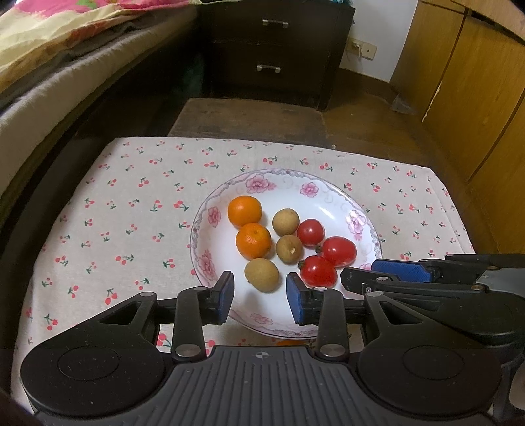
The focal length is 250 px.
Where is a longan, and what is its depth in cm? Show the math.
Location: (262, 274)
Opposite edges: (253, 286), (273, 263)
Size in the image = √((273 - 253)² + (286 - 263)²) = 30 px
Real size ≈ 2.7 cm
Distance = focal length × real size / size in the image = 250 × 2.7 / 30 = 22.5 cm
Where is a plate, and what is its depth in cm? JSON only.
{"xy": [331, 200], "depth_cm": 27.4}
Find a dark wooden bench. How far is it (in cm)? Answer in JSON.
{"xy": [246, 120], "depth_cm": 41.2}
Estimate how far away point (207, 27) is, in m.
0.68
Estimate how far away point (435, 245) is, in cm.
27.9
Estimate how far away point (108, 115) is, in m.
0.33
